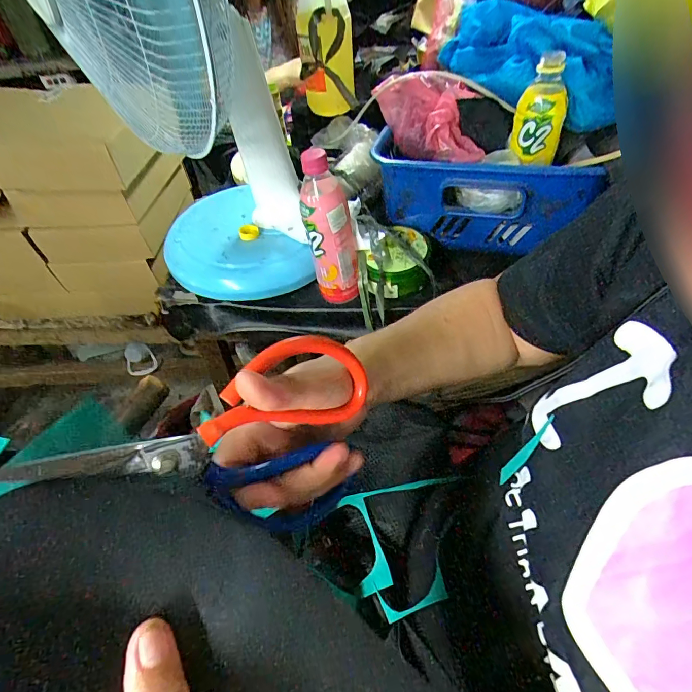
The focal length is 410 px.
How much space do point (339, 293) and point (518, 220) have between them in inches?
10.18

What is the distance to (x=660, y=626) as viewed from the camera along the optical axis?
0.173m

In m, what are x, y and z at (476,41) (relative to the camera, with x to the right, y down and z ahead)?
(0.187, -0.439, 0.585)

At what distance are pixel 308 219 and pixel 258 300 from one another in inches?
6.45

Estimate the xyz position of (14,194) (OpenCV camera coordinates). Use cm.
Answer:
(-54.9, -25.2, 67.4)

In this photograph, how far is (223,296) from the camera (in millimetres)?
605

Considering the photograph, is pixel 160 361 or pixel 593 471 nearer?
pixel 593 471

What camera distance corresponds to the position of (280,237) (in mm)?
639

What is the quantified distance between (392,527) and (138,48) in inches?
18.85

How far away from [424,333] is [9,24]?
2.084 metres

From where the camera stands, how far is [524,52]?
1.755 feet

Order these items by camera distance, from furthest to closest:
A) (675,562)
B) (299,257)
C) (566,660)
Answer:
(299,257), (566,660), (675,562)

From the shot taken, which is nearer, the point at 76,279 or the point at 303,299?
the point at 303,299

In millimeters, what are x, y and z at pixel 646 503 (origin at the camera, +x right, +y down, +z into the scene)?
(140, 73, 190)

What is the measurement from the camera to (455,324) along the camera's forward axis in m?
0.342

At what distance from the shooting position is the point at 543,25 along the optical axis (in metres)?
0.528

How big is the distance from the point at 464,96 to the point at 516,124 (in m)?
0.081

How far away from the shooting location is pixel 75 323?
941mm

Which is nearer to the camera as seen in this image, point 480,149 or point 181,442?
point 181,442

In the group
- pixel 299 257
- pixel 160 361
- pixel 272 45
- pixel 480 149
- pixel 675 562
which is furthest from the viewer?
pixel 272 45

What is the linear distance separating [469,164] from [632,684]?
51.7 centimetres

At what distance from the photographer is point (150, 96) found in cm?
41.8

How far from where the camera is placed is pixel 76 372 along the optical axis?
4.087 ft
